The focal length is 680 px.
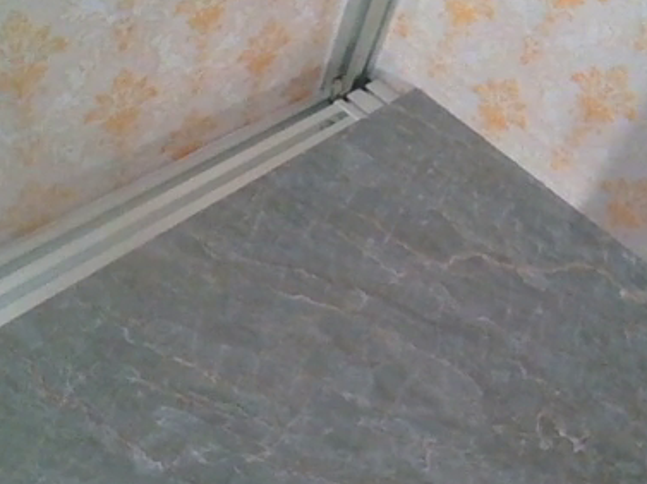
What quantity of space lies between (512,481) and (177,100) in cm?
36.0

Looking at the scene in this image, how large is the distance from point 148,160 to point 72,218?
8.1cm

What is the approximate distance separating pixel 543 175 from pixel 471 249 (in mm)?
133

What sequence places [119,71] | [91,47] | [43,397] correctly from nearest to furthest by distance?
[43,397] < [91,47] < [119,71]

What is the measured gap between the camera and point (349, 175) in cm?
54.2

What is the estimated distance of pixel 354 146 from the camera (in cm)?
56.7

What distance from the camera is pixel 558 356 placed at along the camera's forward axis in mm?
476

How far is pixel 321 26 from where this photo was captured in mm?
613

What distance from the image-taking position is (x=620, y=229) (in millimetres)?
578

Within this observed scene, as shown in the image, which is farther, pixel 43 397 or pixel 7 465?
pixel 43 397

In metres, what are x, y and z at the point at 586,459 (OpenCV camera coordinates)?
(0.173, 0.143, 0.423)

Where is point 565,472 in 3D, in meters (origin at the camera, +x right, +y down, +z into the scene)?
(0.156, 0.148, 0.413)

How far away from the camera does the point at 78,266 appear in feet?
1.381

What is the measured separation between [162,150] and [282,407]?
0.249 m

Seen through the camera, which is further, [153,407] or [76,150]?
[76,150]

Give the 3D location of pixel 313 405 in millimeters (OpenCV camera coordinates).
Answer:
(-6, 98, 400)

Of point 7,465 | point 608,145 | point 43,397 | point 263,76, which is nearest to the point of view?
point 7,465

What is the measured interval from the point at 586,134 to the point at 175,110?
0.334 meters

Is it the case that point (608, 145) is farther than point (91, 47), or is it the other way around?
point (608, 145)

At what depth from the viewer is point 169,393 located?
383 mm

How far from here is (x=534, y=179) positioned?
0.607m

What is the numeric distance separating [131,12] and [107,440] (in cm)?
25.5

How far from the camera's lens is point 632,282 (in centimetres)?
55.1
